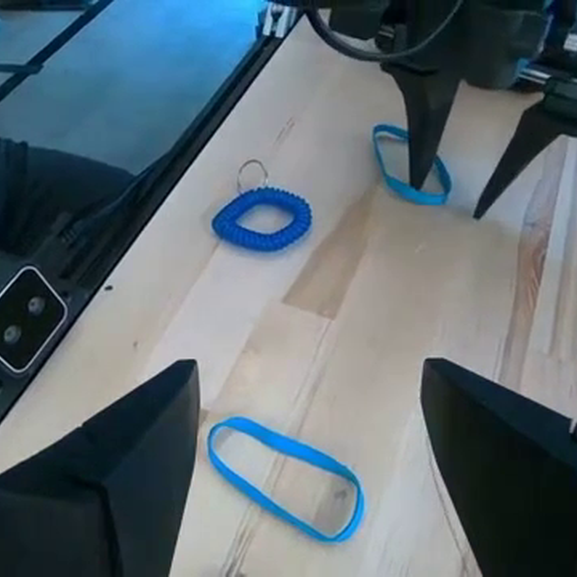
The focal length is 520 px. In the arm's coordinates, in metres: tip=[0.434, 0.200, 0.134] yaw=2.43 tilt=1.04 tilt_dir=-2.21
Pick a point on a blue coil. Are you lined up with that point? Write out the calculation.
Blue coil: pixel (255, 241)
Spot straight below the gripper: (337, 534)
Error right in the image ≈ -0.035 m
Error up in the image ≈ 0.155 m
Image right, in the arm's axes = (cos(yaw), sin(yaw)) = (cos(2.43), sin(2.43)) = (-0.757, 0.653)
Image up, in the arm's axes = (-sin(yaw), cos(yaw)) = (-0.653, -0.757)
Move = error right × image right + error up × image up = -0.035 × (-0.757, 0.653) + 0.155 × (-0.653, -0.757) = (-0.075, -0.140) m
Goal = tip + move = (0.434, 0.200) + (-0.075, -0.140) = (0.359, 0.060) m
Length of the move = √((-0.075)² + (-0.140)²) = 0.159 m
Lined up (within 0.02 m)? 0.159 ≥ 0.02, so no
